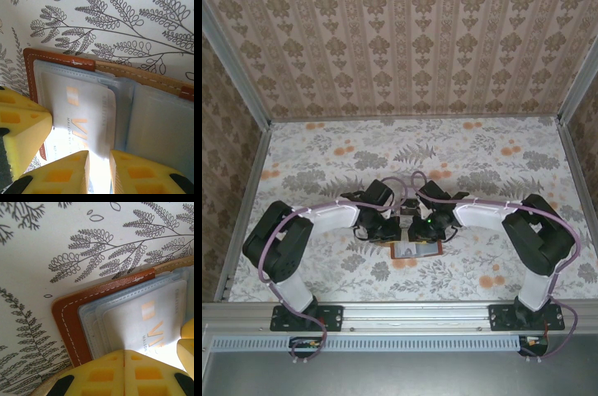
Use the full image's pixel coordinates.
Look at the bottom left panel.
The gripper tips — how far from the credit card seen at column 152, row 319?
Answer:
0.028 meters
